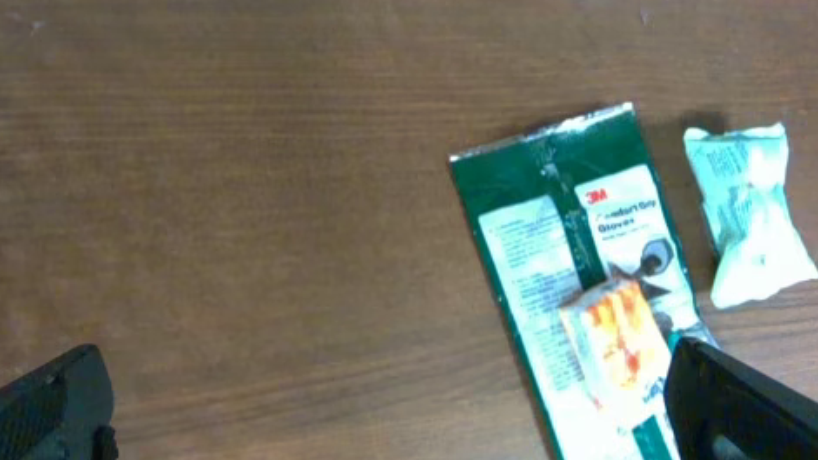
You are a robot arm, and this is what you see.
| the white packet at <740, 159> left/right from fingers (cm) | right: 23.7 |
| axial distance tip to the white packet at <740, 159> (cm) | 27.8 |
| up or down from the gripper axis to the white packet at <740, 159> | down |
